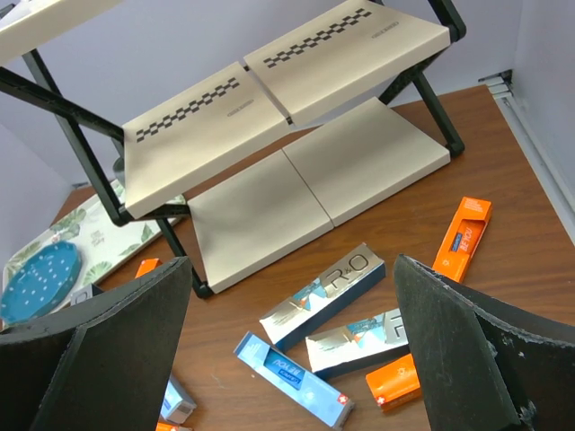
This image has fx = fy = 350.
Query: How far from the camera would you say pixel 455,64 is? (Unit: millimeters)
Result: 719 mm.
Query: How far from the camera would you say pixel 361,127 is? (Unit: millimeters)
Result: 700 mm.
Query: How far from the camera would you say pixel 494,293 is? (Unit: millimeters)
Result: 449 mm.
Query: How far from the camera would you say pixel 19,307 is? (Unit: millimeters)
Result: 735 mm.
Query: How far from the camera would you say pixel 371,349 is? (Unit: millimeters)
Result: 422 mm.
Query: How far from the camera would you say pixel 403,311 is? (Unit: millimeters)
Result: 138 mm.
